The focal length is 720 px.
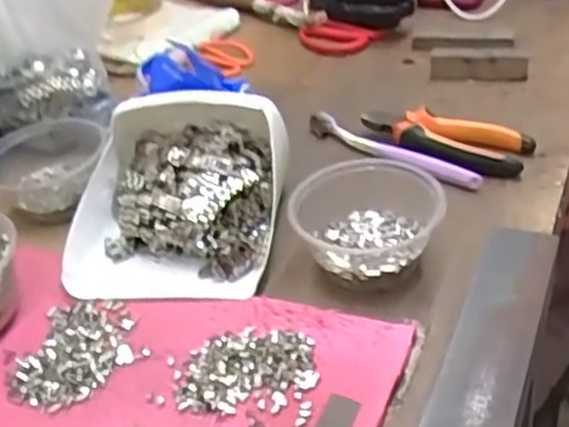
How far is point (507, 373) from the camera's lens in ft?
1.398

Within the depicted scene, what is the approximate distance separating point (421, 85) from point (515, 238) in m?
0.259

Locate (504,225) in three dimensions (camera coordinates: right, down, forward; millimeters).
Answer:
(165, 9, 539)

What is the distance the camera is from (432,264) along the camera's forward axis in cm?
51.0

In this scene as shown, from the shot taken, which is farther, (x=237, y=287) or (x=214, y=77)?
(x=214, y=77)

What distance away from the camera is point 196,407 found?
0.429m

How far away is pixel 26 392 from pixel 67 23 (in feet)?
1.436

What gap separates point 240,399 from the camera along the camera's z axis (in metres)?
0.428

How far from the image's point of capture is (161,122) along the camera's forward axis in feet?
2.012

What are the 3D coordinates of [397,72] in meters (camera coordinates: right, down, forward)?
(0.119, -0.148, 0.760)

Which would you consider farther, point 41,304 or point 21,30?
point 21,30

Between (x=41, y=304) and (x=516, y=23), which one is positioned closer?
(x=41, y=304)

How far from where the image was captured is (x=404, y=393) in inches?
16.94

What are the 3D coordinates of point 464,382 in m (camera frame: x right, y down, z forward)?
(0.107, 0.100, 0.426)

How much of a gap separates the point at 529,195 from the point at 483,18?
354mm

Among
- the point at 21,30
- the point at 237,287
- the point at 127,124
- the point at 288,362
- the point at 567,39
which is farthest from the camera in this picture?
the point at 567,39

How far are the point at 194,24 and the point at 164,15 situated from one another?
0.137 feet

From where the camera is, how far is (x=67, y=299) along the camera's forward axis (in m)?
0.523

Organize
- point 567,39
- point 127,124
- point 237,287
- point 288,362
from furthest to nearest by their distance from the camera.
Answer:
point 567,39
point 127,124
point 237,287
point 288,362

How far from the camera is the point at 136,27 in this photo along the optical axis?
90.0 cm

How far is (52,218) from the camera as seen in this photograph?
616 mm

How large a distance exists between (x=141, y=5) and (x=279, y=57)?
0.669 feet

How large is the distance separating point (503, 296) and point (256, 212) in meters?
0.187
